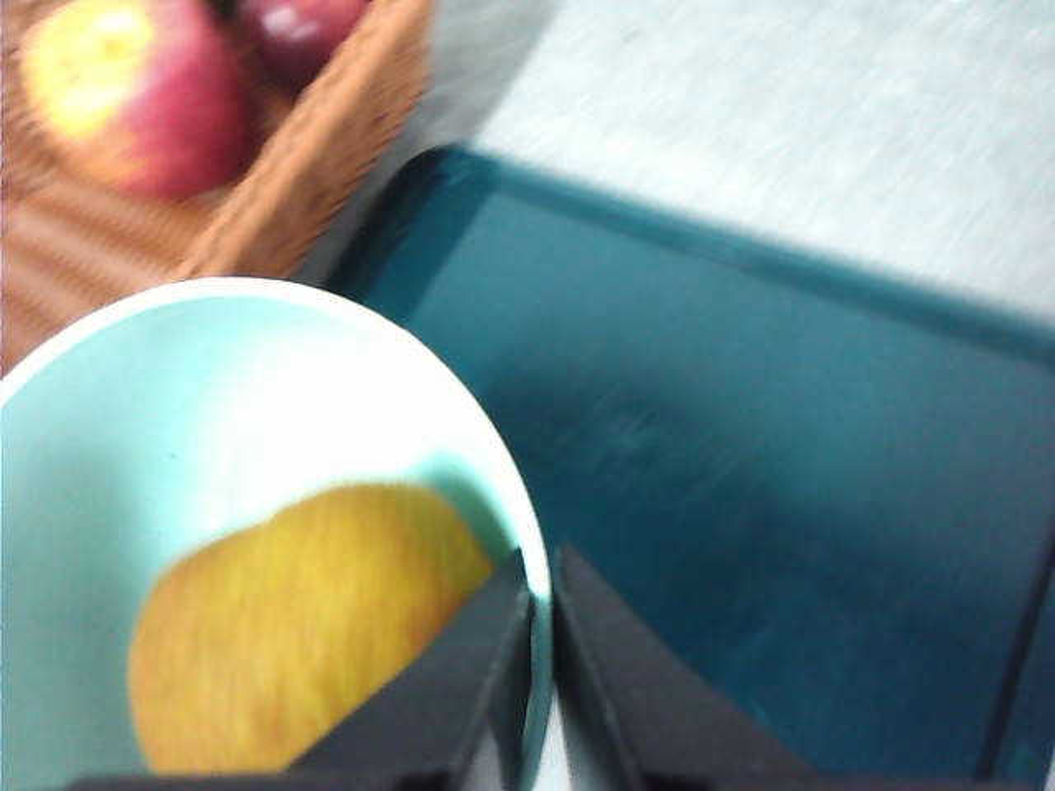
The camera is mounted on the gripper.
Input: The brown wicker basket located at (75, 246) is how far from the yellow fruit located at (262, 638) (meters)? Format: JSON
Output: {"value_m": 0.271}
